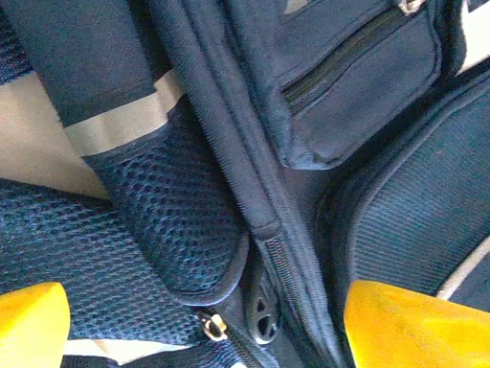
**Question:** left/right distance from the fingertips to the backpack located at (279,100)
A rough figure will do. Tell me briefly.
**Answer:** Best guess: 27 mm to the right.

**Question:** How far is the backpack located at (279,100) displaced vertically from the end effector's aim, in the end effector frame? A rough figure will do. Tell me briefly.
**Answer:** 30 mm up in the tool frame.

